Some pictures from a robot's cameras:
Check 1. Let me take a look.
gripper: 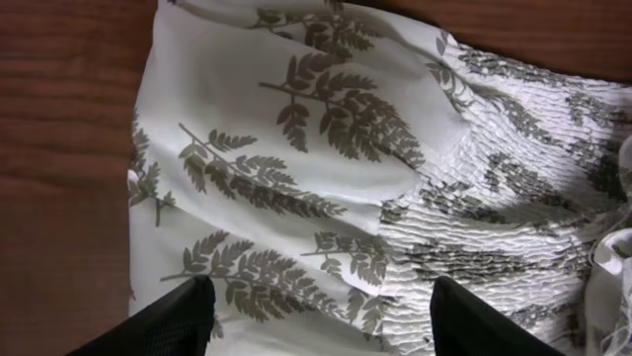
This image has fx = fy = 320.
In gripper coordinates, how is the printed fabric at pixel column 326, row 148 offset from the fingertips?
0 cm right / 2 cm up / 8 cm forward.
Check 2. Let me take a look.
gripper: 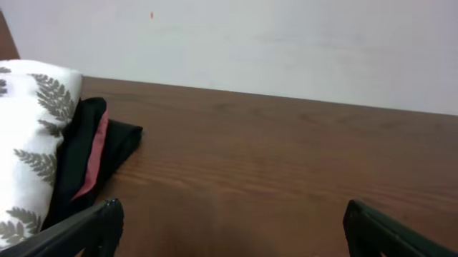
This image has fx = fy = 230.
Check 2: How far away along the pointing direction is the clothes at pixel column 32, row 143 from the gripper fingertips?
11 cm.
